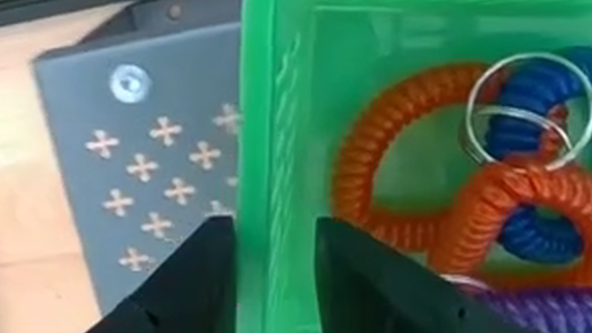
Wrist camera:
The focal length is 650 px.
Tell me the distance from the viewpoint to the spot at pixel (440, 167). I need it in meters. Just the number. 0.164
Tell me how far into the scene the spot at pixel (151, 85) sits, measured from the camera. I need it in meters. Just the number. 0.146
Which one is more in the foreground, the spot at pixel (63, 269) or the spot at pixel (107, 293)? spot at pixel (107, 293)
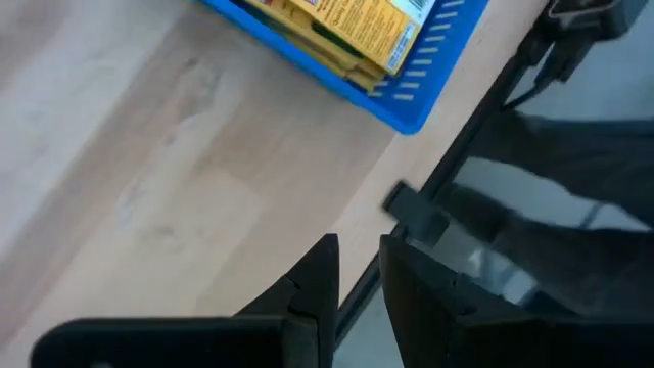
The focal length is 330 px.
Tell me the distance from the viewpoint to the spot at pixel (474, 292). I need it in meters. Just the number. 0.066
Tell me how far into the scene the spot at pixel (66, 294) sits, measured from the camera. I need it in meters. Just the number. 0.177
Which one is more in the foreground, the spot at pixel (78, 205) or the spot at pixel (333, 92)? spot at pixel (78, 205)
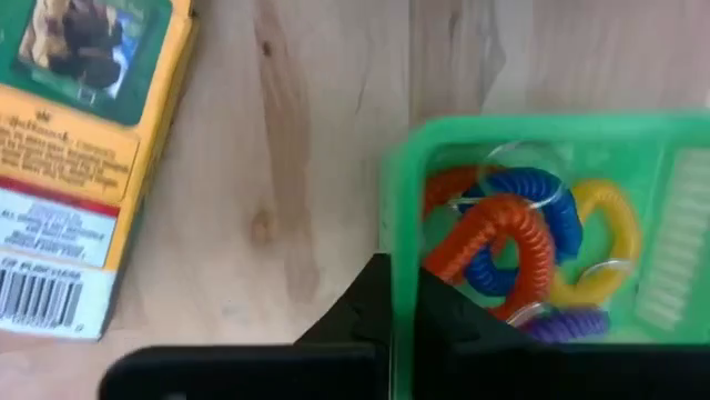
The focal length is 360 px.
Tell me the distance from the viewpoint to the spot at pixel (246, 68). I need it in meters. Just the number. 0.106
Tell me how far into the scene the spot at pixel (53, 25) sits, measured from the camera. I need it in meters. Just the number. 0.081
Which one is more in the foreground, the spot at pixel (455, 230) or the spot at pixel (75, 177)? spot at pixel (75, 177)
